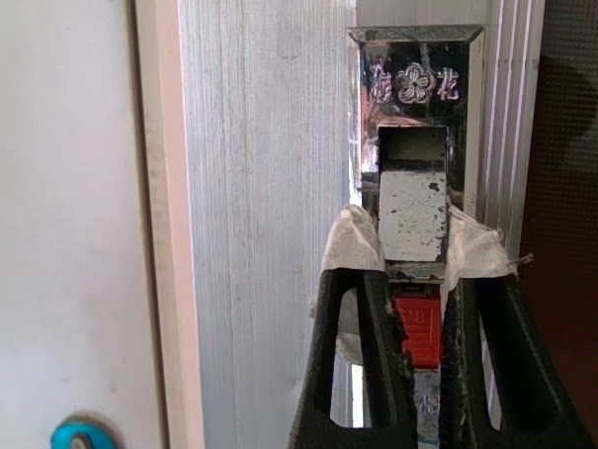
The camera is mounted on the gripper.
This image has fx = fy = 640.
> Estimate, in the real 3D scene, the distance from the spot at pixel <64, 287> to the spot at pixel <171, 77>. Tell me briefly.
Roughly 147 mm.
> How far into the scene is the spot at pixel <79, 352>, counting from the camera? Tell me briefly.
Depth: 411 mm.
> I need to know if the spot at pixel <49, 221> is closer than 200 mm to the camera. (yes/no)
no
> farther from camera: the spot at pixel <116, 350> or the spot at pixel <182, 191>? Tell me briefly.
the spot at pixel <116, 350>
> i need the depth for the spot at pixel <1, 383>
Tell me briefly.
About 428 mm from the camera.
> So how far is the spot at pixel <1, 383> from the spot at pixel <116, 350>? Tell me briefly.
It's about 87 mm.
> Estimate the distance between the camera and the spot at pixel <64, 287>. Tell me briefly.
401 mm or so.
